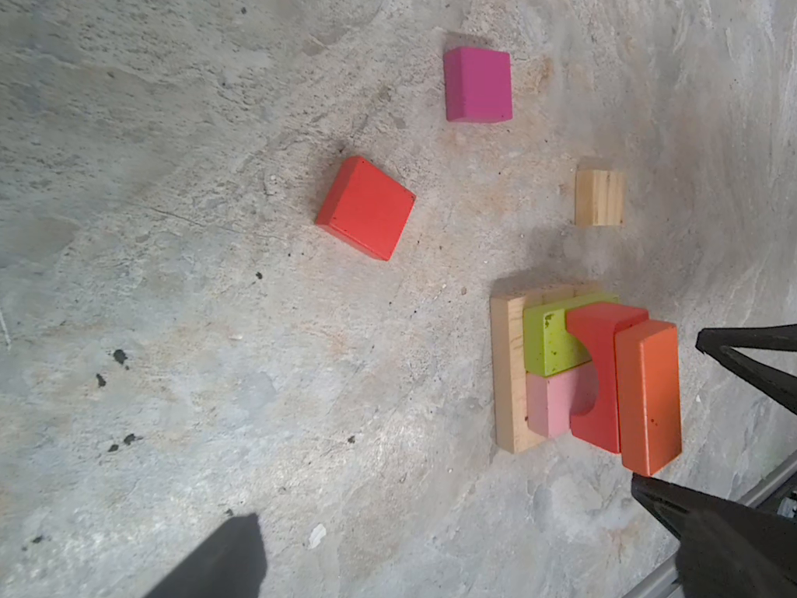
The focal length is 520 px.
If I poke the small tan block near <598, 197> on its right side, will it slide toward the centre of the photo?

yes

To move the view from the red cube near <367, 208> over to the red arch, should the camera pan left or right?

right

If I nudge the red arch closer to the red cube near <367, 208>, which way does it travel in the photo, right or left?

left

If you stood facing the lens, would the small tan block near <598, 197> be on your right compared to the magenta cube near <477, 85>?

no

